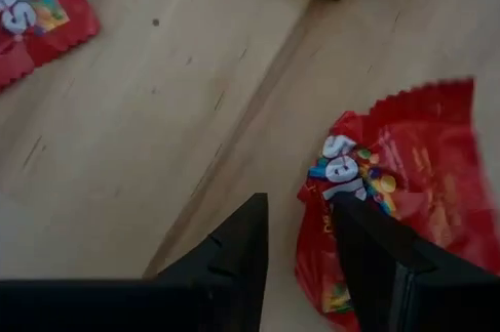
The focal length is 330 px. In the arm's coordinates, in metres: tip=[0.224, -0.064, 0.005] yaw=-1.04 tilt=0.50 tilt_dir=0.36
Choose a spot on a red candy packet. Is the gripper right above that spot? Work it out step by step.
Red candy packet: at (13, 12)
Where the gripper would land: (293, 207)
Gap right in the picture: about -0.100 m
Gap up in the picture: about 0.068 m
Picture right, in the arm's axes = (cos(yaw), sin(yaw)) = (cos(-1.04), sin(-1.04)) = (0.506, -0.862)
Picture up, in the arm's axes = (-sin(yaw), cos(yaw)) = (0.862, 0.506)
Move = gap right * picture right + gap up * picture up = -0.100 * (0.506, -0.862) + 0.068 * (0.862, 0.506) = (0.008, 0.121) m
New position = tip + move = (0.224, -0.064) + (0.008, 0.121) = (0.232, 0.057) m
Distance to move = sqrt(0.008^2 + 0.121^2) = 0.121 m
Lined up (within 0.02 m)? 0.121 >= 0.02, so no
